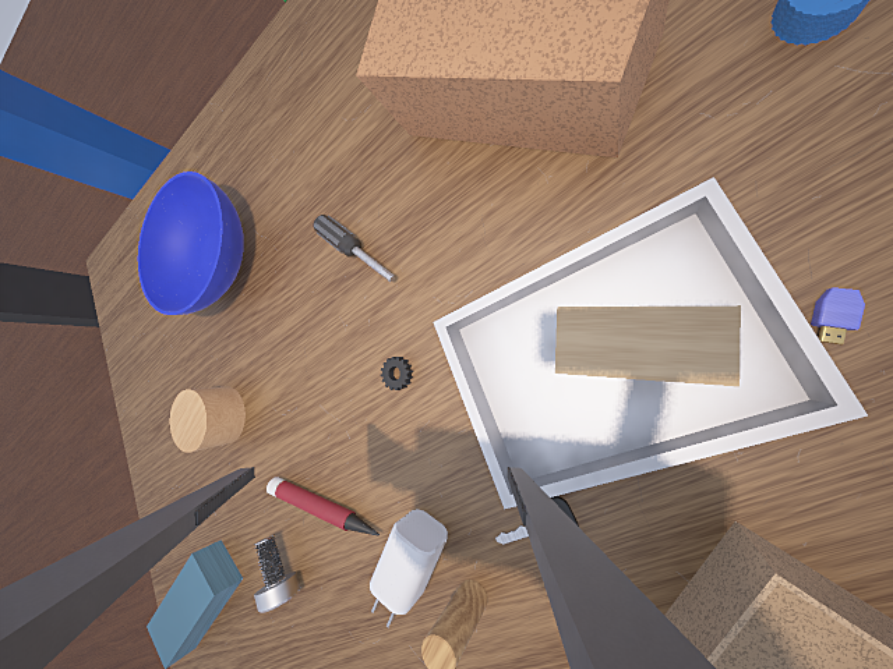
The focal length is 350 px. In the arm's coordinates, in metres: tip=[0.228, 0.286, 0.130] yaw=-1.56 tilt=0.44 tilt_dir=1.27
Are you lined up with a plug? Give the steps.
Plug: pixel (408, 562)
Where the gripper would land: (464, 430)
Offset right in the picture ≈ -0.022 m
Offset up in the picture ≈ -0.071 m
Picture right, in the arm's axes = (cos(yaw), sin(yaw)) = (cos(-1.56), sin(-1.56)) = (0.011, -1.000)
Picture up, in the arm's axes = (-sin(yaw), cos(yaw)) = (1.000, 0.011)
Move = offset right · picture right + offset up · picture up = -0.022 · (0.011, -1.000) + (-0.071) · (1.000, 0.011) = (-0.071, 0.021) m
Goal = tip + move = (0.228, 0.286) + (-0.071, 0.021) = (0.157, 0.307) m
Length of the move = √((-0.071)² + 0.021²) = 0.074 m
Lined up (within 0.02 m)? 0.074 ≥ 0.02, so no
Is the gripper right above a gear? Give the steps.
Gear: pixel (403, 372)
Where the gripper would land: (464, 430)
Offset right in the picture ≈ -0.042 m
Offset up in the picture ≈ 0.037 m
Picture right, in the arm's axes = (cos(yaw), sin(yaw)) = (cos(-1.56), sin(-1.56)) = (0.011, -1.000)
Picture up, in the arm's axes = (-sin(yaw), cos(yaw)) = (1.000, 0.011)
Move = offset right · picture right + offset up · picture up = -0.042 · (0.011, -1.000) + 0.037 · (1.000, 0.011) = (0.037, 0.042) m
Goal = tip + move = (0.228, 0.286) + (0.037, 0.042) = (0.265, 0.328) m
Length of the move = √(0.037² + 0.042²) = 0.056 m
Lined up (within 0.02 m)? 0.056 ≥ 0.02, so no
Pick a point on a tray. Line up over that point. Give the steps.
Tray: pixel (636, 414)
Where the gripper would land: (464, 430)
Offset right in the picture ≈ 0.101 m
Offset up in the picture ≈ 0.016 m
Picture right, in the arm's axes = (cos(yaw), sin(yaw)) = (cos(-1.56), sin(-1.56)) = (0.011, -1.000)
Picture up, in the arm's axes = (-sin(yaw), cos(yaw)) = (1.000, 0.011)
Move = offset right · picture right + offset up · picture up = 0.101 · (0.011, -1.000) + 0.016 · (1.000, 0.011) = (0.017, -0.101) m
Goal = tip + move = (0.228, 0.286) + (0.017, -0.101) = (0.245, 0.185) m
Length of the move = √(0.017² + (-0.101)²) = 0.102 m
Lined up to begin with (within 0.02 m)? 0.102 ≥ 0.02, so no
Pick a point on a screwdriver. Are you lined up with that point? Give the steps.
Screwdriver: pixel (346, 243)
Where the gripper would land: (464, 430)
Offset right in the picture ≈ -0.087 m
Offset up in the picture ≈ 0.134 m
Picture right, in the arm's axes = (cos(yaw), sin(yaw)) = (cos(-1.56), sin(-1.56)) = (0.011, -1.000)
Picture up, in the arm's axes = (-sin(yaw), cos(yaw)) = (1.000, 0.011)
Move = offset right · picture right + offset up · picture up = -0.087 · (0.011, -1.000) + 0.134 · (1.000, 0.011) = (0.133, 0.088) m
Goal = tip + move = (0.228, 0.286) + (0.133, 0.088) = (0.361, 0.374) m
Length of the move = √(0.133² + 0.088²) = 0.159 m
Lined up (within 0.02 m)? 0.159 ≥ 0.02, so no
